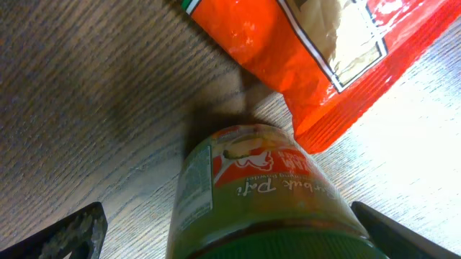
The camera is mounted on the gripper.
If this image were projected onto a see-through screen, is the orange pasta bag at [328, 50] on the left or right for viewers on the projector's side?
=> right
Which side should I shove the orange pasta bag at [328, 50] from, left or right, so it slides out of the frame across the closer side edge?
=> left
